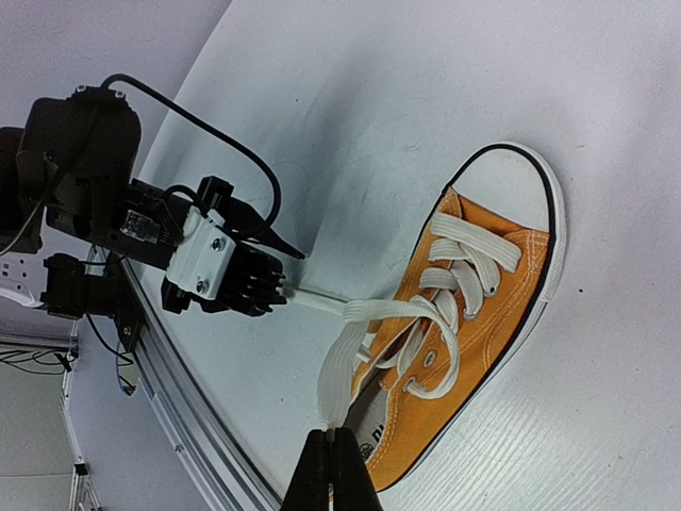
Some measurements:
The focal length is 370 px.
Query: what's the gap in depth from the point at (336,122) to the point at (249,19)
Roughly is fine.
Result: approx. 0.15 metres
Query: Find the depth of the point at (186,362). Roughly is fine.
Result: approx. 0.41 metres
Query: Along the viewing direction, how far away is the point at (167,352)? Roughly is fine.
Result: approx. 0.42 metres
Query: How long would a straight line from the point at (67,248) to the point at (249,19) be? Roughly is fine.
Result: approx. 0.54 metres
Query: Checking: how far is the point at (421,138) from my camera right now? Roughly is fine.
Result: approx. 0.27 metres
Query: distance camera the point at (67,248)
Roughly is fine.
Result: approx. 0.60 metres
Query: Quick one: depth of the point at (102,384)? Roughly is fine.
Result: approx. 0.55 metres
